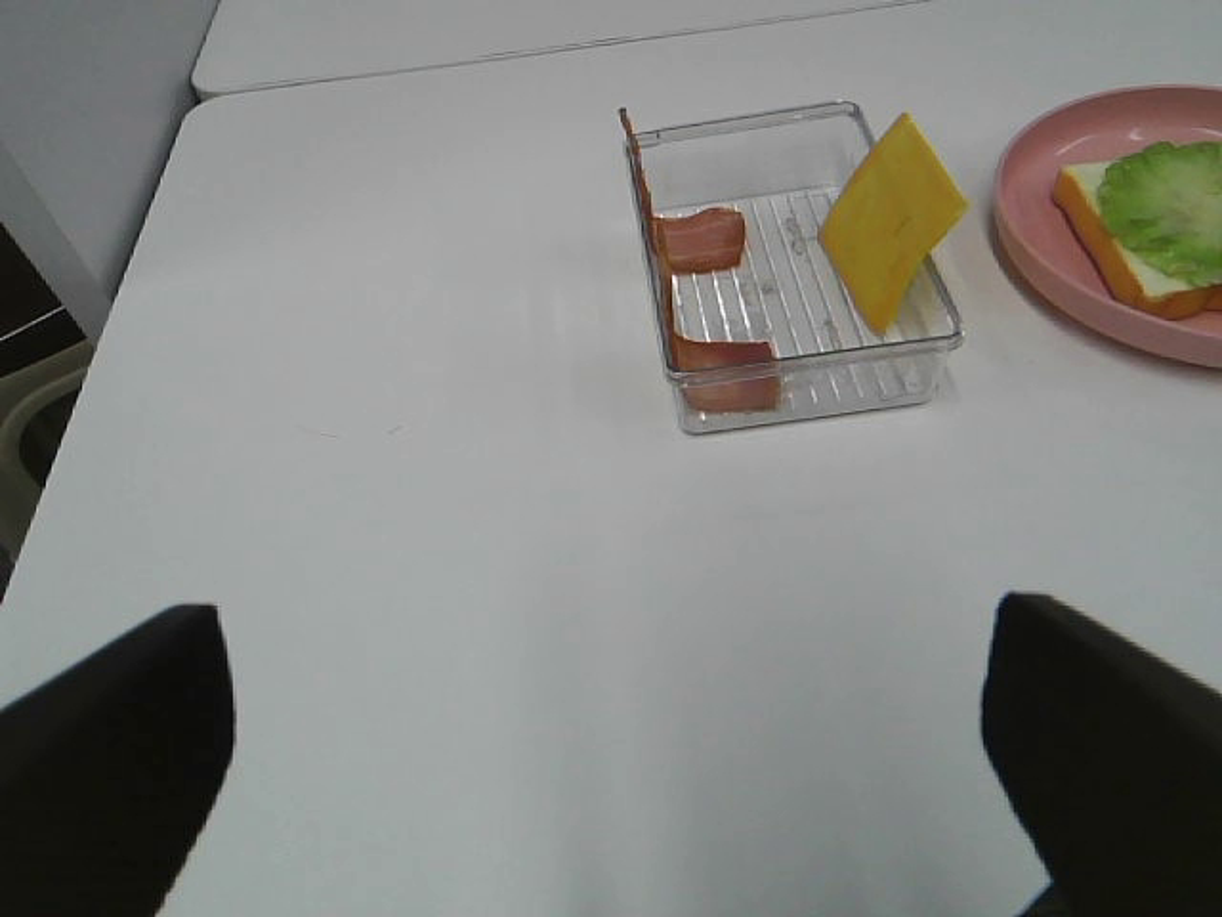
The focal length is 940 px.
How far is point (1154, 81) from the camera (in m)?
0.602
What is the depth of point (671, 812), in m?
0.344
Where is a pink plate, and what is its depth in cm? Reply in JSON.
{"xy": [1110, 125], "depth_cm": 55.0}
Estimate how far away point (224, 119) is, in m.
0.679
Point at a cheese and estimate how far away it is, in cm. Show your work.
Location: (902, 201)
Edges: (848, 287), (934, 152)
Size in the image = sqrt((934 - 848)**2 + (287 - 152)**2) = 160 px
Actual size ~ 7.9 cm
Depth = focal length * actual size / size in the image = 940 * 7.9 / 160 = 46.4 cm
